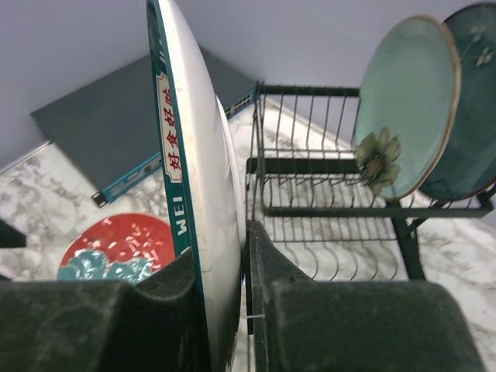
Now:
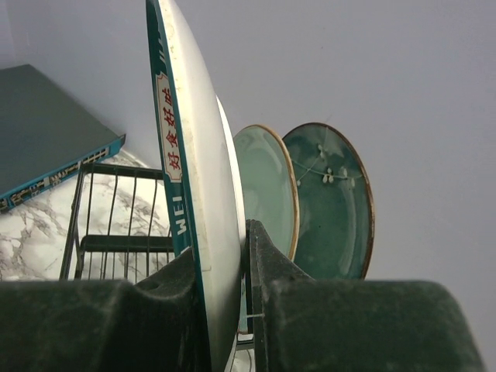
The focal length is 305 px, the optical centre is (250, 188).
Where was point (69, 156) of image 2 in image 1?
[225, 103]
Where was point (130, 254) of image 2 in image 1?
[280, 177]
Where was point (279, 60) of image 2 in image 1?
out of view
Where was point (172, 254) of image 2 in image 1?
[315, 177]
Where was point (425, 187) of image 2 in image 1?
out of view
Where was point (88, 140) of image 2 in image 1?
[236, 89]
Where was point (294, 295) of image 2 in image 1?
on the gripper
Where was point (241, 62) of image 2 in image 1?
out of view
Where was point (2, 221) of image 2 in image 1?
hidden
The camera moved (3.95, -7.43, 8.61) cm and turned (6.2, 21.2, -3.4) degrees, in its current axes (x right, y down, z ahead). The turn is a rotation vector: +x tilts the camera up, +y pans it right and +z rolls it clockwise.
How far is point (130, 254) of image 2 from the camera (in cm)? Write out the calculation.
In image 1: (280, 177)
Lens distortion: small
With the camera's turn undone = (280, 177) rotated by (-6.2, -21.2, 3.4) degrees = (164, 209)
Disparity in y = 209 - 254 = -45 px
Pixels from centre = 209 - 188 = 21 px
Depth = (focal length * move down - pixels from centre * move ahead) / disparity = (305 * (-7.43) - 21 * 8.61) / (-45) = (-2266.15 - 180.81) / (-45) = -2446.96 / (-45) = 54.4 cm
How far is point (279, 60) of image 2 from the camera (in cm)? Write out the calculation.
In image 1: out of view, so can't triangulate
Depth by eye ~ 42.8 cm
